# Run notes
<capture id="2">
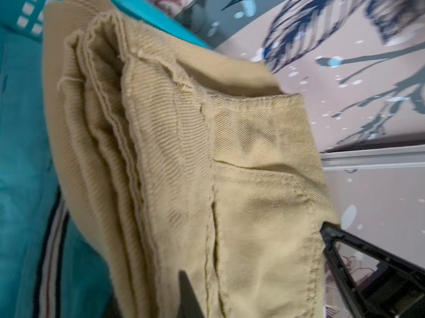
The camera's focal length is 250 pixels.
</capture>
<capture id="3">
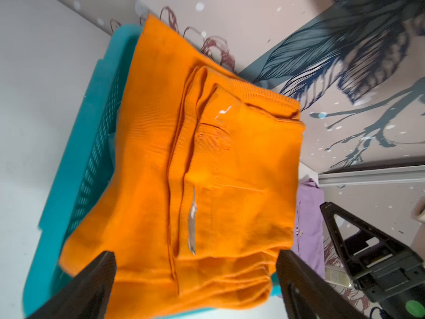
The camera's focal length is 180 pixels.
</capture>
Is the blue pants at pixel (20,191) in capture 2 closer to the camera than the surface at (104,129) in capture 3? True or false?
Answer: True
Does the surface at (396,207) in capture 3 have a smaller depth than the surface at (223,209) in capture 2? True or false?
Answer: False
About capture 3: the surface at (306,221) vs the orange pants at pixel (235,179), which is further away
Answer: The surface at (306,221)
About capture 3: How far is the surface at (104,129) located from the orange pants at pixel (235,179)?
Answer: About 0.160 metres
